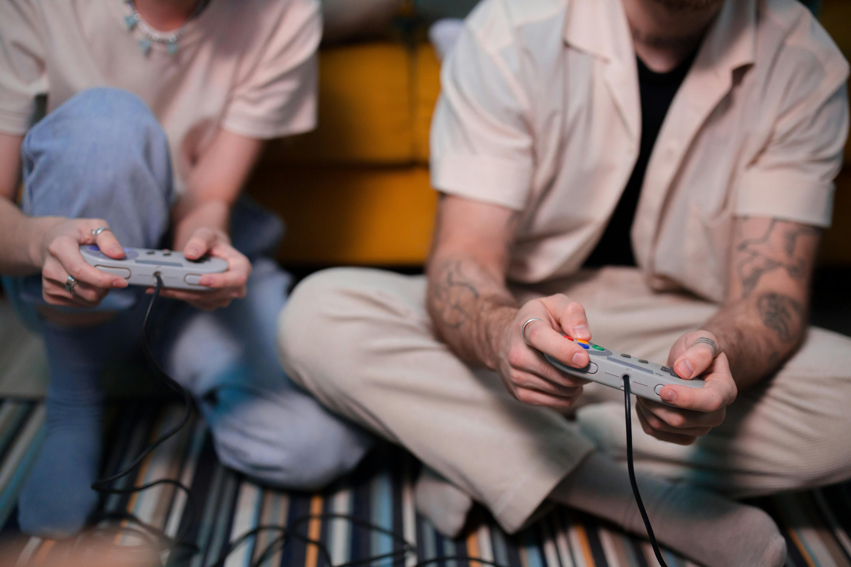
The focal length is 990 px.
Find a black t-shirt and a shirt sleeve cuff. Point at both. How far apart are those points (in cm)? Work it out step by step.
Black t-shirt: pixel (649, 133), depth ≈ 114.7 cm
Shirt sleeve cuff: pixel (483, 179), depth ≈ 109.4 cm
Difference in the image plane ≈ 20.4 cm
Depth difference = 114.7 − 109.4 = 5.3 cm
Total distance = √(difference in the image plane² + depth difference²) = √(20.4² + 5.3²) = 21.1 cm
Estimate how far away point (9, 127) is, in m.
0.973
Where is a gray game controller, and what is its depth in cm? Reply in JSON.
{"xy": [622, 367], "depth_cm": 83.9}
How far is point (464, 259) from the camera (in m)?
1.079
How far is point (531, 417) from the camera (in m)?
1.061
